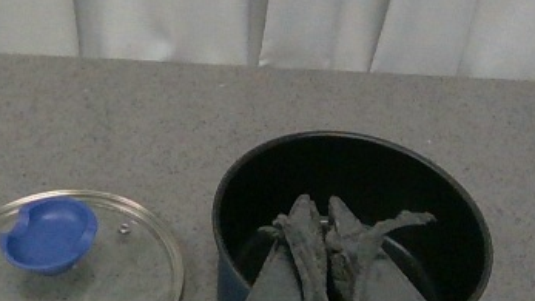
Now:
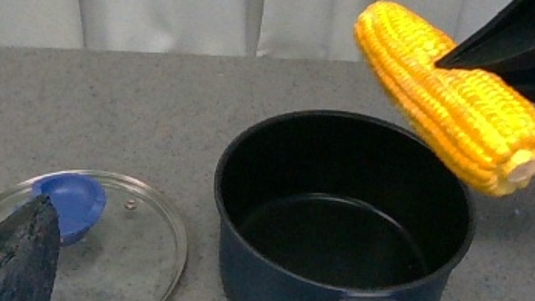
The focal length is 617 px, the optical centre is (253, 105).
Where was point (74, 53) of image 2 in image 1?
[69, 61]
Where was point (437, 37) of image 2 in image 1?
moved
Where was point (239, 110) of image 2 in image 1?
[240, 124]
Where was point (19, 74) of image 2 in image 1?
[11, 83]
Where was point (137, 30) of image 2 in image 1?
[135, 37]
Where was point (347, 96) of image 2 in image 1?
[353, 109]
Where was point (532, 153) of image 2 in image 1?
moved
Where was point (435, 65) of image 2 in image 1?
moved
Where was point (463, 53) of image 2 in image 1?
moved
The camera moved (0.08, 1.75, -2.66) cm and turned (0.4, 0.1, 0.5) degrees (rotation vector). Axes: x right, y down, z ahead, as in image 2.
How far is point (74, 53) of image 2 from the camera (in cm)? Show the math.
In image 1: (69, 61)
Lens distortion: small
Corrected for the turn = (69, 61) rotated by (-0.4, -0.1, -0.5) degrees = (68, 67)
Parallax in y = 67 − 53 = 14 px
Pixels from centre = 67 − 105 = -38 px
Depth = (focal length × move down − pixels from centre × move ahead) / parallax = (617 × 1.75 − (-38) × (-2.66)) / 14 = (1079.75 − 101.08) / 14 = 978.67 / 14 = 69.9 cm
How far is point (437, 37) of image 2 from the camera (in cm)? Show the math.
In image 1: it moved, so can't triangulate
Estimated depth ≈ 34.3 cm
